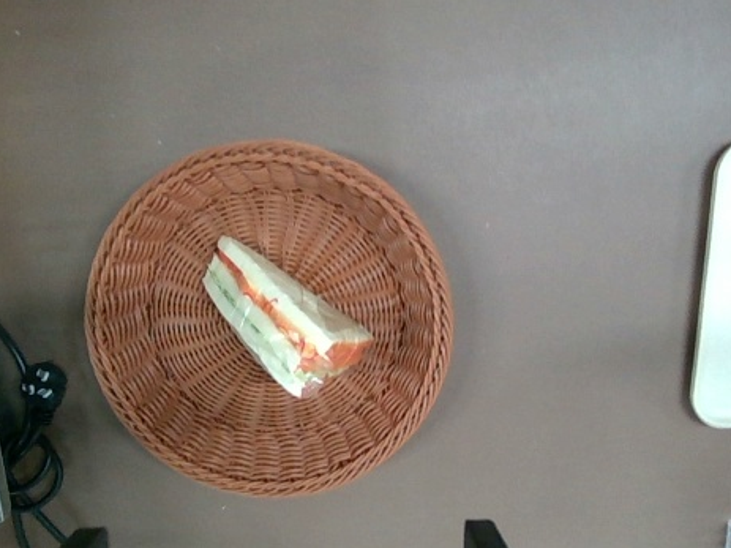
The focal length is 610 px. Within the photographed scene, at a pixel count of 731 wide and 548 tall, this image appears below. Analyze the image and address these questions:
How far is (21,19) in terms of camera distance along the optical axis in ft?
1.671

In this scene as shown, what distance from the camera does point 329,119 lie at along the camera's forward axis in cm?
52.5

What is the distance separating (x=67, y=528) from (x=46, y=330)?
0.602ft

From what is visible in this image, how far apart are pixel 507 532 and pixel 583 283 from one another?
247 mm

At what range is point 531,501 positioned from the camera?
56.7cm

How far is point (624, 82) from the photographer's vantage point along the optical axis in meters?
0.528

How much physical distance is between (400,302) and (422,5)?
0.246 metres

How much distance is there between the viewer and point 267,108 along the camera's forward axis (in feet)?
1.715

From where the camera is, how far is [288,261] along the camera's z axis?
52.4 cm

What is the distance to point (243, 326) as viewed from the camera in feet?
1.627

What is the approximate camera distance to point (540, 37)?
1.712ft

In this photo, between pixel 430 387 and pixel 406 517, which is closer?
pixel 430 387

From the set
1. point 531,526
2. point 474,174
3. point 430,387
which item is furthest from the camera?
point 531,526

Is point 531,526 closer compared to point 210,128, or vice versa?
point 210,128

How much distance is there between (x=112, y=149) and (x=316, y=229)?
7.23 inches

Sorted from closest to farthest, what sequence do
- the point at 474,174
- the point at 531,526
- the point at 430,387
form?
1. the point at 430,387
2. the point at 474,174
3. the point at 531,526

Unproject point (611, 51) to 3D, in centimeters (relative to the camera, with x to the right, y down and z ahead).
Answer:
(20.8, -18.8, 52.4)

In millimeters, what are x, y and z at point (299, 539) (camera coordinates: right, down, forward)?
(-62, 250, 562)

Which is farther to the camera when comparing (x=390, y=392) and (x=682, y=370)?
(x=682, y=370)

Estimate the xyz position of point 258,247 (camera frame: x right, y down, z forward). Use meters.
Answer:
(-0.091, -0.022, 0.523)

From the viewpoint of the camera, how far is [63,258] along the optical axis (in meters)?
0.529

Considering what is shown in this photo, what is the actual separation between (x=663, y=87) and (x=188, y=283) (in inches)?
17.29

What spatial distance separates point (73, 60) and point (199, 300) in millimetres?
221
